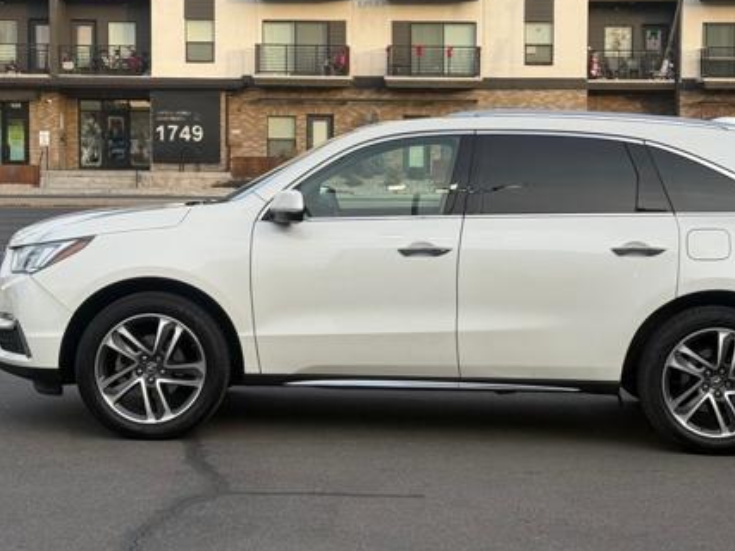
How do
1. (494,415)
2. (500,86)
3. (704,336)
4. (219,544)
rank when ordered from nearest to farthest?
(219,544)
(704,336)
(494,415)
(500,86)

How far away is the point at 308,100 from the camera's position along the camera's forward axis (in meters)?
44.5

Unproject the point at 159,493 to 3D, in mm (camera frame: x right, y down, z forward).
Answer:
(-959, 1004, 5233)

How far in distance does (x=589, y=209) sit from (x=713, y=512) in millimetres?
1687

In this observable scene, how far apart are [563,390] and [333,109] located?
129 ft

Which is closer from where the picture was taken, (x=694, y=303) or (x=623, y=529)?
(x=623, y=529)

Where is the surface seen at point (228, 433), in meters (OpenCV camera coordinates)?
(-0.78, 0.89, 6.35)

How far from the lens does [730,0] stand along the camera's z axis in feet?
141

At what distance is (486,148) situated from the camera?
589 cm

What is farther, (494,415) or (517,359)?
(494,415)

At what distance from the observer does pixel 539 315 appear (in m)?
5.70

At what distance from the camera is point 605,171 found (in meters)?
5.82

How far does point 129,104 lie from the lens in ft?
153

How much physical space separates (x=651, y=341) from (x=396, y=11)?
39.8 meters

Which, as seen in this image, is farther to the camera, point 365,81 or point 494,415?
point 365,81

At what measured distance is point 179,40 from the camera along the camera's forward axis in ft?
146

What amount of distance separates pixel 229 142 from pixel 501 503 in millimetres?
40735

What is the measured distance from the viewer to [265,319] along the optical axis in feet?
19.3

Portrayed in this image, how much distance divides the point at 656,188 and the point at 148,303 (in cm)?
276

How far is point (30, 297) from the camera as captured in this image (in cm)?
603

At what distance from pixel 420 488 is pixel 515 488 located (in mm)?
452

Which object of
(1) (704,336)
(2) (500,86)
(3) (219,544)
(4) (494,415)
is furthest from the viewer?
(2) (500,86)

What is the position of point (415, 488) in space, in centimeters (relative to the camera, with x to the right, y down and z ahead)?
(23, 101, 531)
